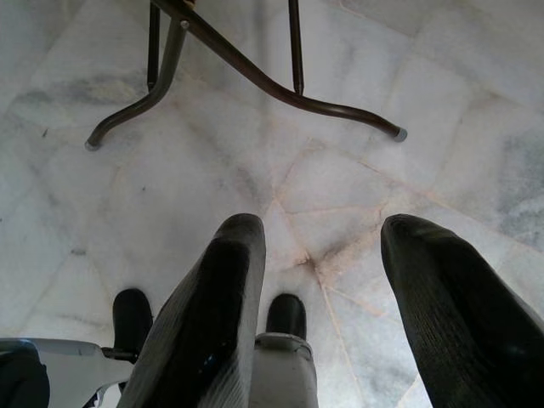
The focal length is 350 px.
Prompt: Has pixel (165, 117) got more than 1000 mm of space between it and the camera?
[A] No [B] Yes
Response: A

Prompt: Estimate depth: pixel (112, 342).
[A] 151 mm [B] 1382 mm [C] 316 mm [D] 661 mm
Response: D

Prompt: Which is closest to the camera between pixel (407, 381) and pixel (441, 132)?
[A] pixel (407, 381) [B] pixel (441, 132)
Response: A

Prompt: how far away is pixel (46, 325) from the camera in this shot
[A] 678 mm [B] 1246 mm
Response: A

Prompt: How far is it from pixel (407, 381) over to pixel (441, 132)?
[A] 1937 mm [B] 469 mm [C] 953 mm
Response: B

